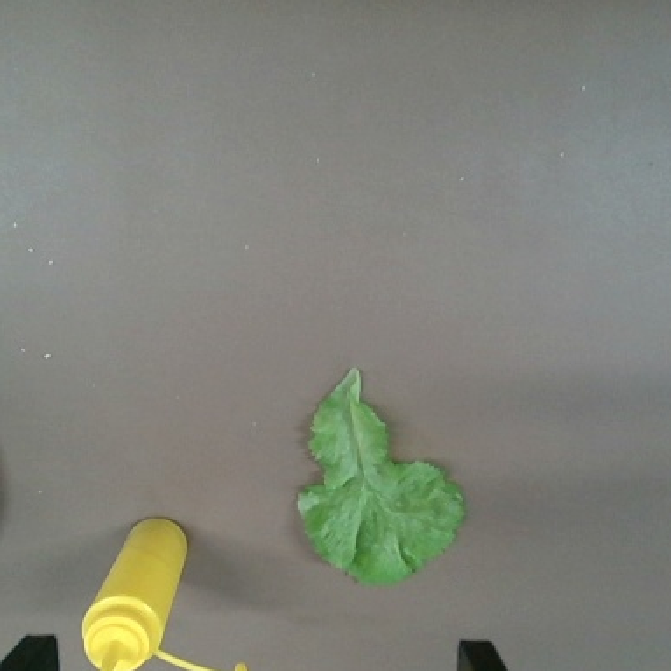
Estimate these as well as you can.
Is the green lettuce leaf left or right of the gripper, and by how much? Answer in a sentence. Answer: In the left-right direction, the green lettuce leaf is displaced from the claw by 7.0 centimeters right.
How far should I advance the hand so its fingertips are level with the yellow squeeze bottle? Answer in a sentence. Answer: The fingertips would draw level with the yellow squeeze bottle after a forward move of 21.1 centimeters.
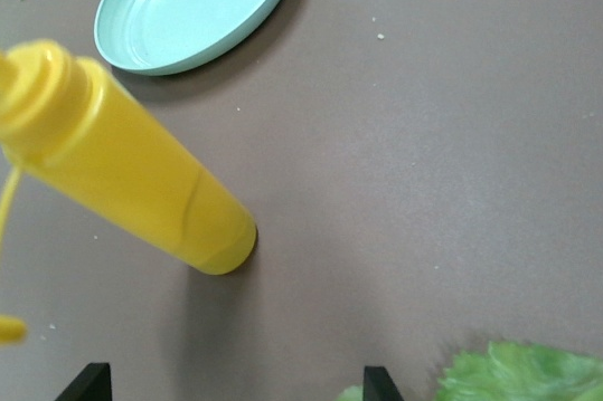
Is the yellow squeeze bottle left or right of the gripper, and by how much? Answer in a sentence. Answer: In the left-right direction, the yellow squeeze bottle is displaced from the claw by 5.3 centimeters left.
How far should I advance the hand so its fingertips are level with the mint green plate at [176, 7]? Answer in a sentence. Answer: The fingertips would draw level with the mint green plate after a forward move of 25.2 centimeters.
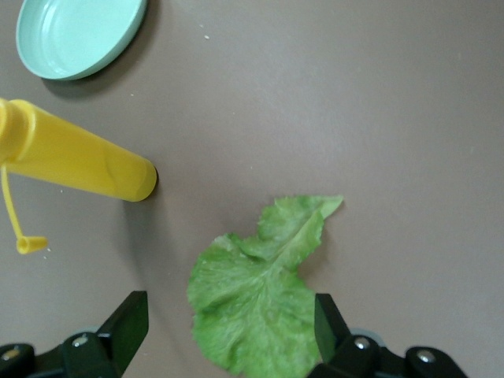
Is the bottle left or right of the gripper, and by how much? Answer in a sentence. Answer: In the left-right direction, the bottle is displaced from the claw by 12.3 centimeters left.
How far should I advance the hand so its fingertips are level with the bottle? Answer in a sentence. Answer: The fingertips would draw level with the bottle after a forward move of 4.1 centimeters.
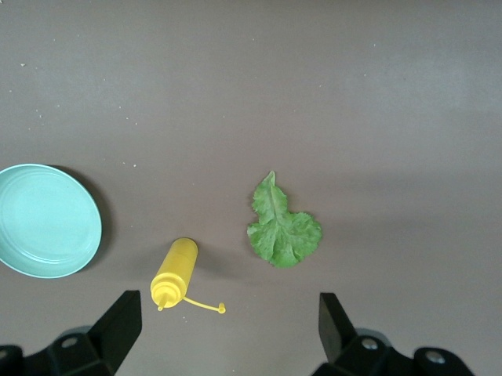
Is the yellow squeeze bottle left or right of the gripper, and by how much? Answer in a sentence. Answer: In the left-right direction, the yellow squeeze bottle is displaced from the claw by 9.0 centimeters left.
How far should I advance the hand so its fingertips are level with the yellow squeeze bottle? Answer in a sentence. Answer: The fingertips would draw level with the yellow squeeze bottle after a forward move of 20.5 centimeters.
